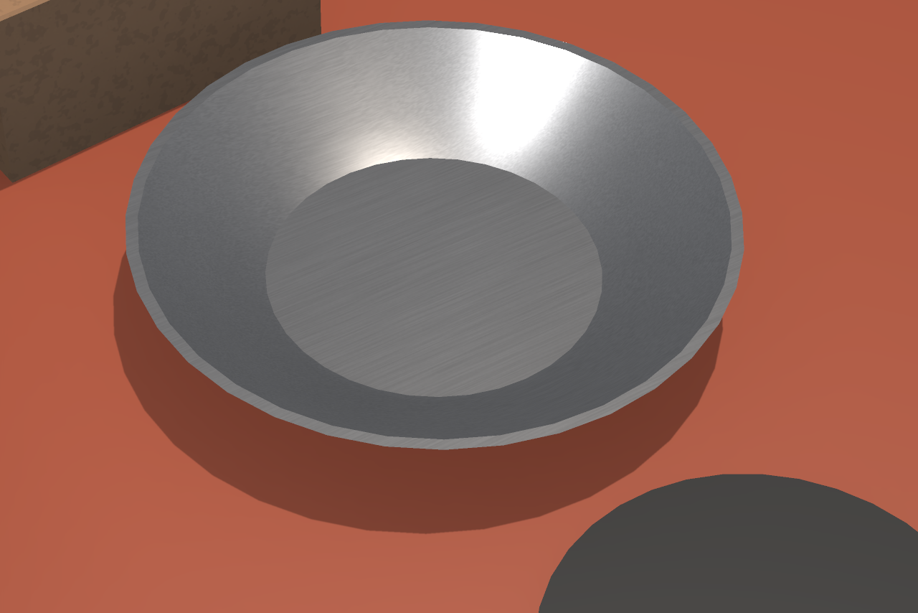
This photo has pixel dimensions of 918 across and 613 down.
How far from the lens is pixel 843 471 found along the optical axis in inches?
20.37

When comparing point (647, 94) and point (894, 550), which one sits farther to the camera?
point (647, 94)

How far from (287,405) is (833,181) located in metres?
0.17

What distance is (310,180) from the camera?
1.885 feet

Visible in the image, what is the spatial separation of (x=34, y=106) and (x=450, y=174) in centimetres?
10.9

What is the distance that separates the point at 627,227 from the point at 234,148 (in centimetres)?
10.3

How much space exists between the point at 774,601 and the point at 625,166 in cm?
13.4

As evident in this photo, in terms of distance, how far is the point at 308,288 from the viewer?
549 millimetres

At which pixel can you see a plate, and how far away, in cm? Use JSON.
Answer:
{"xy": [434, 235], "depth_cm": 56.4}

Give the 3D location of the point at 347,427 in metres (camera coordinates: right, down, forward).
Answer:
(-0.025, 0.027, 0.493)

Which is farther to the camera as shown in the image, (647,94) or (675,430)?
(647,94)

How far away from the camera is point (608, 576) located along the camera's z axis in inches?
19.27

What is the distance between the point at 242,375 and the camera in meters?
0.51

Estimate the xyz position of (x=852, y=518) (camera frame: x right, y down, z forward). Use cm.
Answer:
(8.9, 4.8, 50.3)

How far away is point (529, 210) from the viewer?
22.47 inches

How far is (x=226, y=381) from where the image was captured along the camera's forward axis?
501mm

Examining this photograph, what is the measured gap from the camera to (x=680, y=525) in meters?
0.50
